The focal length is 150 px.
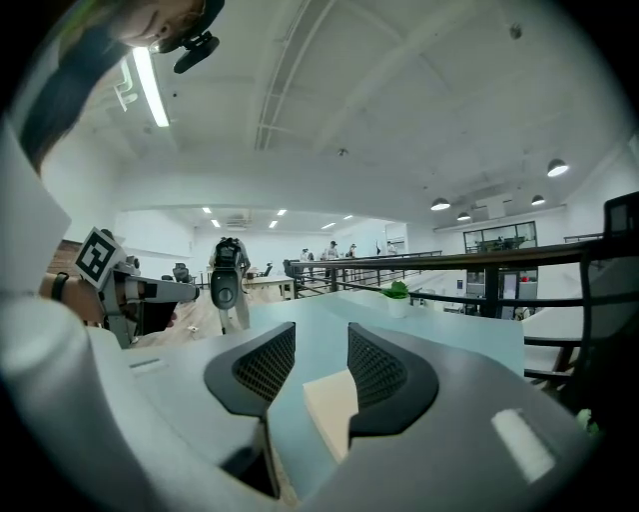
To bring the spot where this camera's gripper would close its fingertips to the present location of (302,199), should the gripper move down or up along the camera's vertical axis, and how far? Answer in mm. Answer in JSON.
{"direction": "up", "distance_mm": 1043}

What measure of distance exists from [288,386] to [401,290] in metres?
0.564

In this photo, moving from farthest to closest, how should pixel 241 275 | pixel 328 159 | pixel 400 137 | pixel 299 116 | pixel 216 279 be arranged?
pixel 328 159 → pixel 400 137 → pixel 299 116 → pixel 241 275 → pixel 216 279

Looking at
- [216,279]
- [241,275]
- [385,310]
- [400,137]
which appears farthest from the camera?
[400,137]

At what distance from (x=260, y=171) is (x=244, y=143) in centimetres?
64.2

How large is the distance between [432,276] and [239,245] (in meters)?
5.519

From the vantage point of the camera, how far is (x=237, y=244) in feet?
5.091

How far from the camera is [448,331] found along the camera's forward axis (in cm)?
39.3

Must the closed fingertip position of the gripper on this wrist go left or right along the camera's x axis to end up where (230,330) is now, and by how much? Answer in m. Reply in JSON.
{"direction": "left", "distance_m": 1.046}

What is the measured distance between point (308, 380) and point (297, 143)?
3206 millimetres

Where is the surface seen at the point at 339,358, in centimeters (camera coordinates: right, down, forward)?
(6.0, 32.3, 38.2)

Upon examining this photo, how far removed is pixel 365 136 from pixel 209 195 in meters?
3.056

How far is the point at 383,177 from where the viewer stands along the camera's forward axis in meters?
3.349

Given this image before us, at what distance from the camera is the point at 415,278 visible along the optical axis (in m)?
4.091

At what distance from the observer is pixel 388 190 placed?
3.478 metres

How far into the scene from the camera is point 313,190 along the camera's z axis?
290.2 centimetres

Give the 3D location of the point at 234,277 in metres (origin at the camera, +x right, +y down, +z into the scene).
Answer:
(-0.889, 0.293, 1.418)

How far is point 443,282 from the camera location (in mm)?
4500

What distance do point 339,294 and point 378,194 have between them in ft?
10.215

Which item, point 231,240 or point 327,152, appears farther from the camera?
point 327,152

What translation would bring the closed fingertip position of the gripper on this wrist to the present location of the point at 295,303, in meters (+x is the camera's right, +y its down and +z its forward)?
(-0.163, 0.322, 0.887)

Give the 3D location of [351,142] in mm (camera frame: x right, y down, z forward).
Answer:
(618, -2038, 2460)

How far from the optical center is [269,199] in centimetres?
265.1

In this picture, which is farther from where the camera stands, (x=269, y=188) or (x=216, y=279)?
(x=269, y=188)

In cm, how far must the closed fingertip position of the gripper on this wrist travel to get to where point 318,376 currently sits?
33.7

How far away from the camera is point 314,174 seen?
2841 millimetres

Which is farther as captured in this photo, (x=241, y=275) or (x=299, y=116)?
(x=299, y=116)
